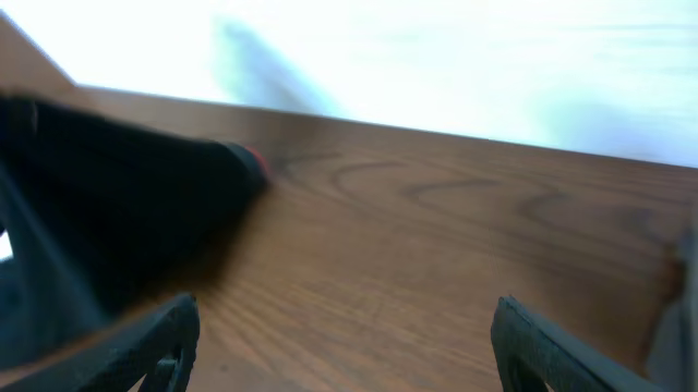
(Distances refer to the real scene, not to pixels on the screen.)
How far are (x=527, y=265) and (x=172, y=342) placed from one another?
354 millimetres

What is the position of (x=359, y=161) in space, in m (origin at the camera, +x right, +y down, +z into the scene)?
(0.019, -0.045, 0.494)

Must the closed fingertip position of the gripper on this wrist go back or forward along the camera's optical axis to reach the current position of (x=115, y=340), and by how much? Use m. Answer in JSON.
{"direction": "back", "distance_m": 0.028}

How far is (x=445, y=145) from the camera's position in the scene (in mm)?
471

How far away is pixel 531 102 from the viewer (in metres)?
0.391

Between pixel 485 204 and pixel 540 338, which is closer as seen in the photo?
pixel 540 338

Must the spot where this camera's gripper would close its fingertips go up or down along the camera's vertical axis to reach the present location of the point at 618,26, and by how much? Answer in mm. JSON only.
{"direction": "up", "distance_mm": 178}

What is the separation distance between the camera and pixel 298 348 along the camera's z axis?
1.195 feet

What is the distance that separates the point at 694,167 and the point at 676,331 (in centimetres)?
19.3

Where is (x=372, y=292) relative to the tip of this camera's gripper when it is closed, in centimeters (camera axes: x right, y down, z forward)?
(2.9, 7.1, 28.5)

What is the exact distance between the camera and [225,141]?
0.600 m

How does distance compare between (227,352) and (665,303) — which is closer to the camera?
(665,303)

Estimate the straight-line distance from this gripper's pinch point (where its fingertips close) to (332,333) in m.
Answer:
0.291

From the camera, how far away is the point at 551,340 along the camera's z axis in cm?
7.0

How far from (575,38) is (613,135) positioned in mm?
128

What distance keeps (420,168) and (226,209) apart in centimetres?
26.5

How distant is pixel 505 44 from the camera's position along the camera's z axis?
1.153 feet

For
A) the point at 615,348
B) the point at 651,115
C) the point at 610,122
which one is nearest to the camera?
the point at 615,348

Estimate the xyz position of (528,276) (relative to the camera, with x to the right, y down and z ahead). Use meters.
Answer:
(0.181, 0.081, 0.348)

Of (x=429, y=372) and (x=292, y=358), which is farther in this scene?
(x=292, y=358)

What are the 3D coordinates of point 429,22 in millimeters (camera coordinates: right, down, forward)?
(87, -180, 368)

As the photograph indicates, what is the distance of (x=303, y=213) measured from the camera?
0.466 metres

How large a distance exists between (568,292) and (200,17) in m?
0.575

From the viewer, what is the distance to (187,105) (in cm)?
69.6

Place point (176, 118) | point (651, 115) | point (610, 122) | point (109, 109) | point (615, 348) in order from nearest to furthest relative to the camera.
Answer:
point (615, 348), point (651, 115), point (610, 122), point (176, 118), point (109, 109)

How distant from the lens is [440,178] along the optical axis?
0.443 meters

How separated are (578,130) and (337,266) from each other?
31.1 centimetres
